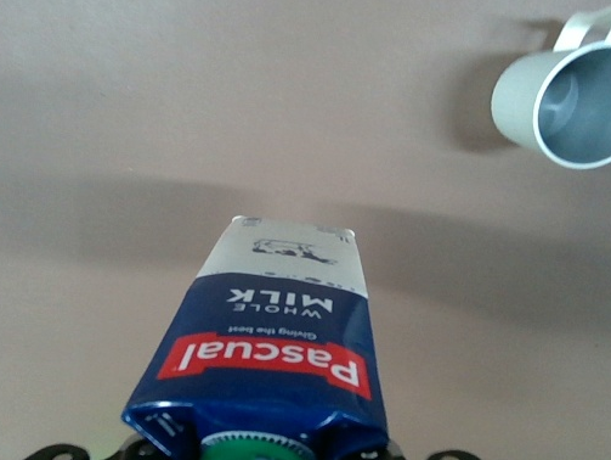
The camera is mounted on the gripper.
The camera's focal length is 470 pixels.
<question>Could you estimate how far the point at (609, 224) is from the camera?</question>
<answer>17.7 in</answer>
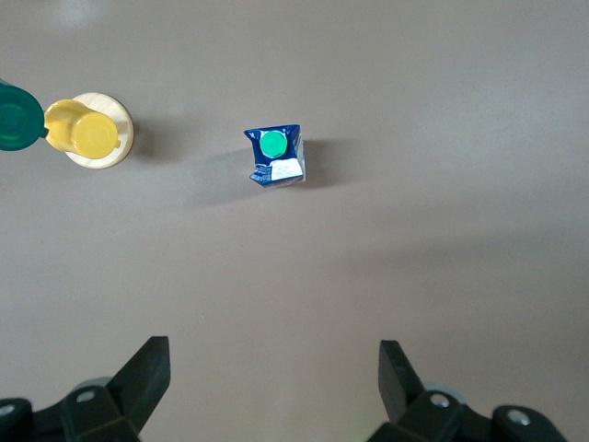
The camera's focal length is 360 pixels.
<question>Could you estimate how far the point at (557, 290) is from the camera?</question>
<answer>25.6 in</answer>
